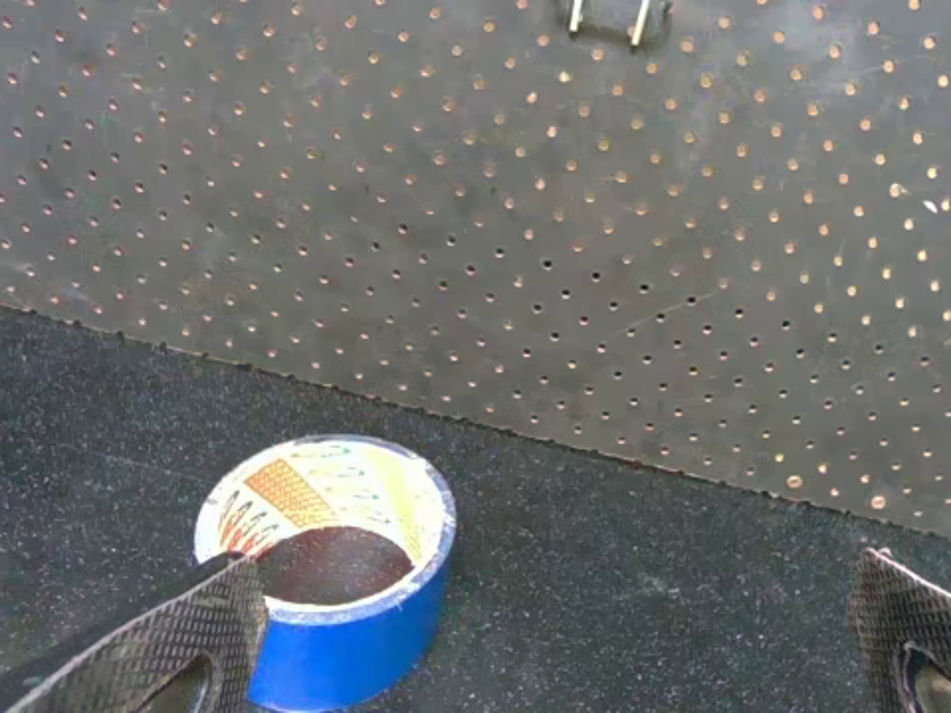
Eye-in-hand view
> To fix the centring error on the tape roll at (327, 482), should the camera be rotated right or left?
a. left b. right
a.
> Pushing it toward the image centre, which direction does the tape roll at (327, 482) go: right or left?
a. right b. left
a.
> In a left-to-right mirrored copy of this picture, which half holds the part of the pegboard at (771, 254): left or right?
a. right b. left
b.
